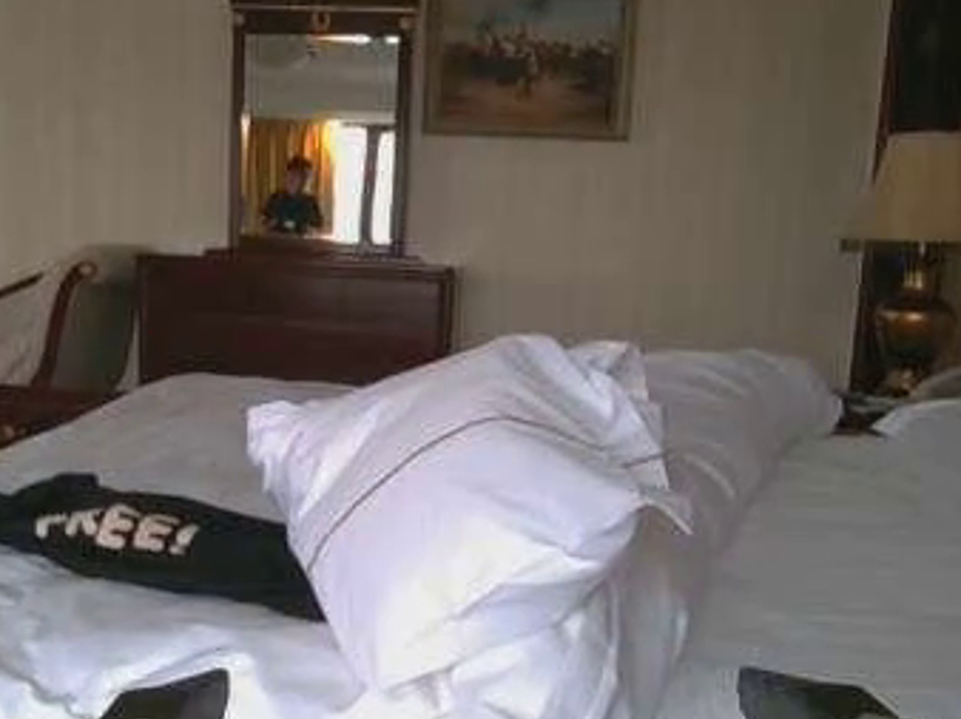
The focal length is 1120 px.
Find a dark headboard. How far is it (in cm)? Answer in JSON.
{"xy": [311, 319], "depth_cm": 398.4}
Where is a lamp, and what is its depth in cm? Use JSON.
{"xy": [928, 200], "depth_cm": 287.2}
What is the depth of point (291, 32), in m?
4.230
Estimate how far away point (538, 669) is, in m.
0.839
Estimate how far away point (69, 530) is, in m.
1.114
